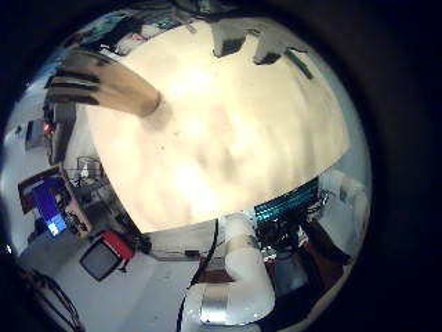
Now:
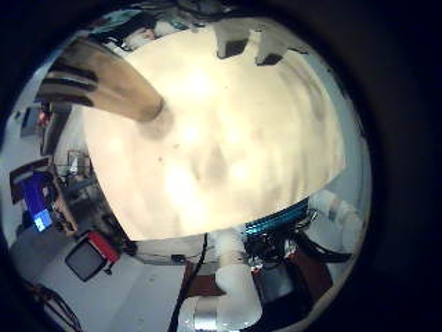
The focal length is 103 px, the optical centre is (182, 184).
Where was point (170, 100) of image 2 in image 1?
[169, 95]
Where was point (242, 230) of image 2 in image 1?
[252, 215]
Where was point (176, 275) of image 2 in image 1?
[190, 271]
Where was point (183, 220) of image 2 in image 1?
[192, 207]
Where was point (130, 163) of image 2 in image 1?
[136, 156]
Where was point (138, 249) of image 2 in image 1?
[152, 246]
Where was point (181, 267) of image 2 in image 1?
[195, 263]
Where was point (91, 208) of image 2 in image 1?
[105, 209]
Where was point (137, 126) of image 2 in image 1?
[139, 120]
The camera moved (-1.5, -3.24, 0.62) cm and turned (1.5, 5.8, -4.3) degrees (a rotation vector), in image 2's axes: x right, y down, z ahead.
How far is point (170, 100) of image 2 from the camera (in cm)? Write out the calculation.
Same point in image 1: (169, 95)
Lens distortion: too large to triangulate
Depth ≈ 22.6 cm
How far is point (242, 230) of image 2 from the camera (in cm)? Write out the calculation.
Same point in image 1: (252, 215)
Lens distortion: too large to triangulate
Depth ≈ 32.5 cm
